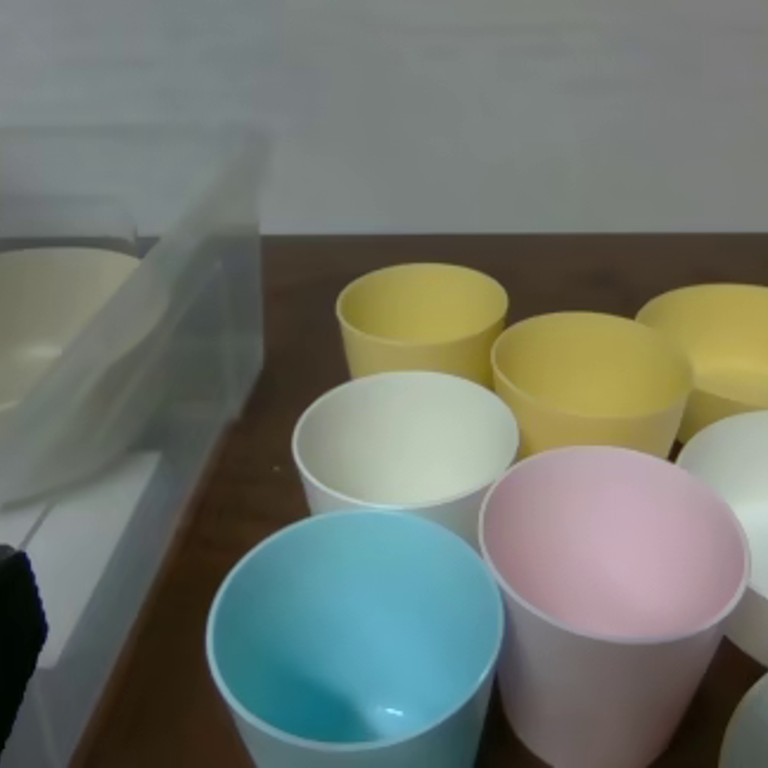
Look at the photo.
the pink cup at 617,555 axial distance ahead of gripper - 13.5 cm
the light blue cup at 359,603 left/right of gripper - left
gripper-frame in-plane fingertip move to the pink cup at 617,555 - right 7.4 cm, down 10.4 cm
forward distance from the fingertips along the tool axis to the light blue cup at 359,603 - 11.5 cm
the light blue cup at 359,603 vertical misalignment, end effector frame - down 10.7 cm
